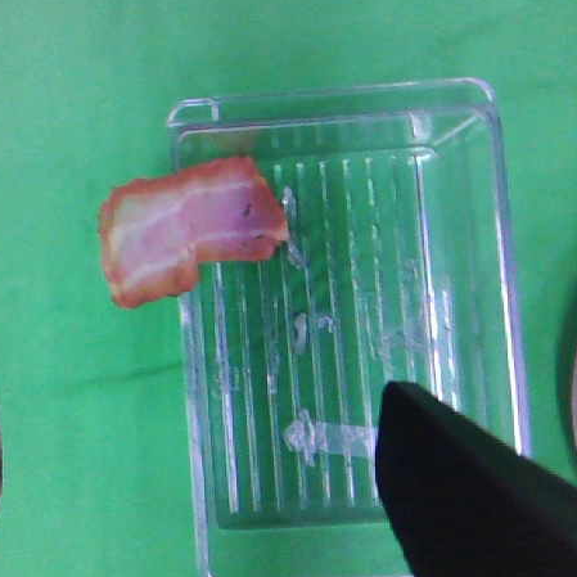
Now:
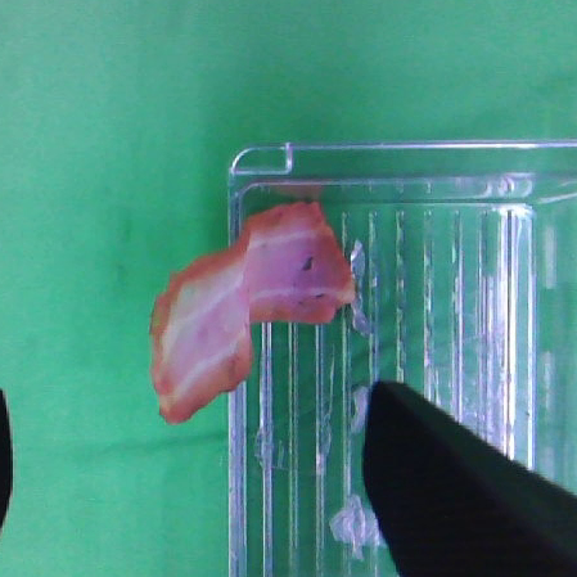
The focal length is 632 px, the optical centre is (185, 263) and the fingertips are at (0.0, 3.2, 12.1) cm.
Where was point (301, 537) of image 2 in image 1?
[259, 449]
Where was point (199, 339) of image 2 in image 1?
[144, 247]
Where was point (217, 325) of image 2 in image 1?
[160, 239]
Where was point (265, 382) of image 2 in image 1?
[219, 316]
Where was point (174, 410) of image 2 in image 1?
[123, 297]
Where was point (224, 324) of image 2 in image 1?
[166, 239]
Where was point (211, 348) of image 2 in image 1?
[155, 257]
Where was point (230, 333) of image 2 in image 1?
[172, 248]
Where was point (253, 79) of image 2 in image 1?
[189, 56]
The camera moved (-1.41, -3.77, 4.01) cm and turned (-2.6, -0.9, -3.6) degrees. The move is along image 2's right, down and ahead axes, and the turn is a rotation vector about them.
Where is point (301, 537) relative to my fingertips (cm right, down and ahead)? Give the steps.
Match in image 1: (259, 449)
Lens distortion: small
Corrected for the turn = (259, 449) rotated by (2.6, 0.9, 3.6) degrees = (257, 423)
Disparity in y = 423 - 537 = -114 px
Pixels from centre = 423 - 263 = 160 px
Depth = (focal length · move down - pixels from centre · move ahead) / disparity = (632 · (-3.77) - 160 · 4.01) / (-114) = (-2382.64 - 641.6) / (-114) = -3024.24 / (-114) = 26.5 cm
Right of the camera = (x - centre x) · depth / focal length = (301 - 185) · 26.5 / 632 = 4.9 cm
Down from the camera = (y - centre y) · depth / focal length = (537 - 263) · 26.5 / 632 = 11.5 cm
From the fingertips = (right, down, depth) - fingertips = (4.9, 11.5, 26.5) - (0.0, 3.2, 12.1) = (4.9, 8.3, 14.4) cm
Would closing now pinch that exact spot? no
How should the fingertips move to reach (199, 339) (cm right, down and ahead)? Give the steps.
Match in image 1: (144, 247)
Lens distortion: small
Corrected for the turn = (144, 247) rotated by (2.6, 0.9, 3.6) degrees = (156, 216)
Disparity in y = 216 - 339 = -123 px
Pixels from centre = 216 - 263 = -47 px
Depth = (focal length · move down - pixels from centre · move ahead) / disparity = (632 · (-3.77) - (-47) · 4.01) / (-123) = (-2382.64 - (-188.47)) / (-123) = -2194.17 / (-123) = 17.8 cm
Right of the camera = (x - centre x) · depth / focal length = (199 - 185) · 17.8 / 632 = 0.4 cm
Down from the camera = (y - centre y) · depth / focal length = (339 - 263) · 17.8 / 632 = 2.1 cm
From the fingertips = (right, down, depth) - fingertips = (0.4, 2.1, 17.8) - (0.0, 3.2, 12.1) = (0.4, -1.1, 5.7) cm
Would closing now pinch that exact spot? no
